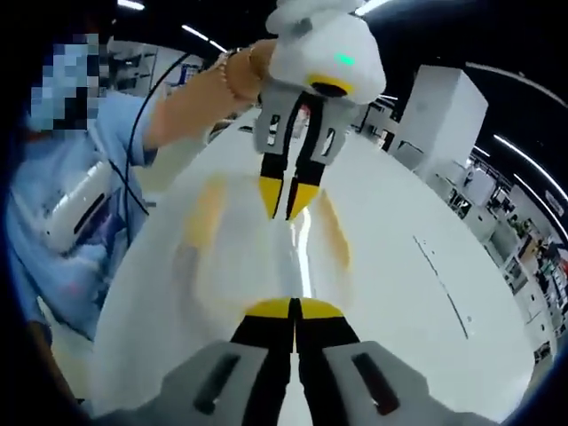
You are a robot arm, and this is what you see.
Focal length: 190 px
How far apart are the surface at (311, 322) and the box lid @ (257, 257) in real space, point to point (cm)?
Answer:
About 17.9cm, straight-line.
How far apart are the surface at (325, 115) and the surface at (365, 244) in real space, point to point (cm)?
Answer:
About 25.7cm, straight-line.
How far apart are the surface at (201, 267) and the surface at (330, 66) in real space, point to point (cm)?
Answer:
About 23.6cm, straight-line.
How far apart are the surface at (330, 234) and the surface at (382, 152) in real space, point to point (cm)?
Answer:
About 130.2cm, straight-line.
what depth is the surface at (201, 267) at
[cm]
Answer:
20.7cm.
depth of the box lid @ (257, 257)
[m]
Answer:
It's about 0.246m away.
